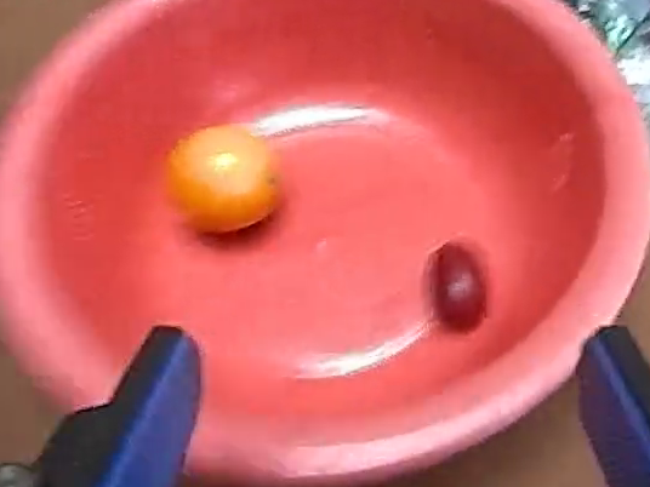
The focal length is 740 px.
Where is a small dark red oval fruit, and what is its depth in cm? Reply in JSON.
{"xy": [455, 280], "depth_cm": 22.5}
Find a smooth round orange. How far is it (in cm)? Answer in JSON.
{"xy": [218, 170], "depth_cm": 23.7}
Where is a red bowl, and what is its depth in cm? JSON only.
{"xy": [428, 99], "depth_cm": 27.8}
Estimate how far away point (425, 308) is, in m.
0.235
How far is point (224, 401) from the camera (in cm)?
20.9
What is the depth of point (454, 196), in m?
0.261
